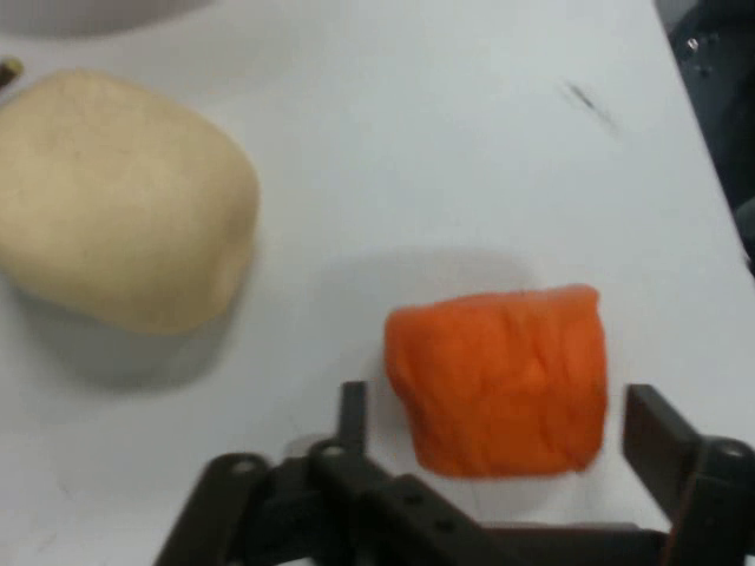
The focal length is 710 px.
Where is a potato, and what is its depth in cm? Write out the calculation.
Pixel: (119, 199)
Edge pixels: (79, 313), (159, 94)
Size in the image = √((159 - 79)² + (313 - 94)²) = 233 px
True size ≈ 6.7 cm
Depth = focal length × true size / size in the image = 710 × 6.7 / 233 = 20.4 cm
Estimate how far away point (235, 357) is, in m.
0.245
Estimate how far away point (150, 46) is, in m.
0.255
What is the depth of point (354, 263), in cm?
24.5
